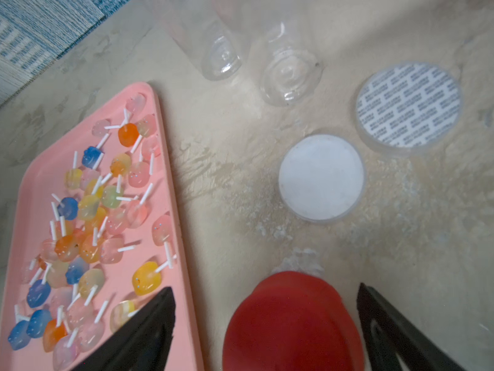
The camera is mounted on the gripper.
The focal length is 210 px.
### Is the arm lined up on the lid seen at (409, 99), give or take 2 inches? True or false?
false

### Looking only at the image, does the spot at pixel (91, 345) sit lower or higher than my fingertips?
In the image, the spot at pixel (91, 345) appears lower than the fingertips.

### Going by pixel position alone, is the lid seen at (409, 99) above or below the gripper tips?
In the photo, the lid seen at (409, 99) is above the gripper tips.

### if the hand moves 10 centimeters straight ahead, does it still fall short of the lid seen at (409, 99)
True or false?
false

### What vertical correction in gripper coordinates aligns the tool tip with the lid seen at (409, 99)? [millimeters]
You'd move 74 millimeters up.

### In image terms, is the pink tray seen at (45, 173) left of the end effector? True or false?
true

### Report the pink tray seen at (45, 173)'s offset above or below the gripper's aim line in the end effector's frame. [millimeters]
It's 25 millimeters down in the gripper's frame.

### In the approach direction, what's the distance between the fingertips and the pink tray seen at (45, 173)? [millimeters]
190 millimeters forward.

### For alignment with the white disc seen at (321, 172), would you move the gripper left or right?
Right for the white disc seen at (321, 172).

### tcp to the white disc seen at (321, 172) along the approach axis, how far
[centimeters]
Still 6.1 centimeters.

